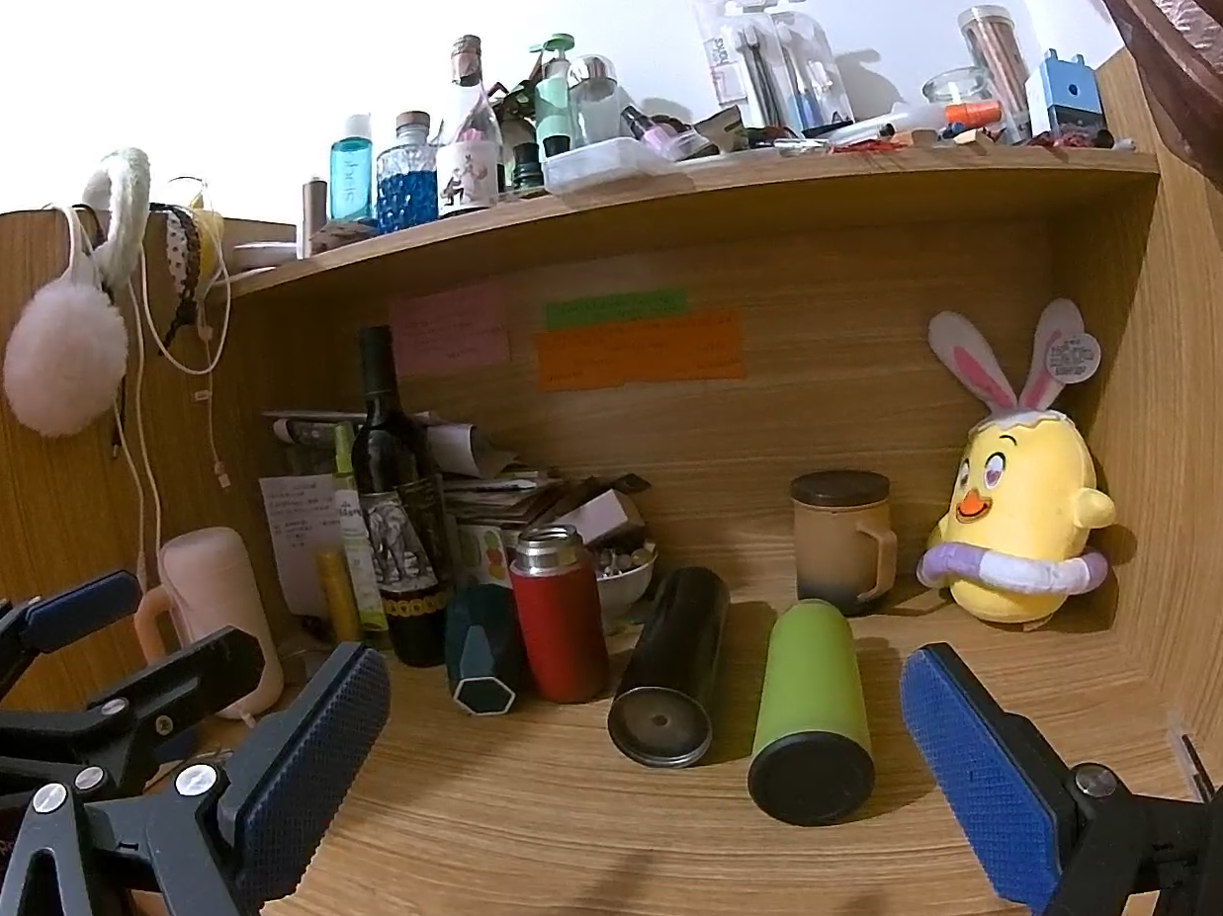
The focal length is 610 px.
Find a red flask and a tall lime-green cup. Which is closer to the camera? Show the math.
Red flask: at (552, 579), depth ≈ 40.9 cm
Tall lime-green cup: at (810, 775), depth ≈ 27.5 cm
Comparison: 27.5 < 40.9
Answer: tall lime-green cup
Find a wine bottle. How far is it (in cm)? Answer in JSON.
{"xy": [397, 485], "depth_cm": 46.6}
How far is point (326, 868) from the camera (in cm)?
25.9
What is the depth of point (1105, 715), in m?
0.299
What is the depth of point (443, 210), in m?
0.408
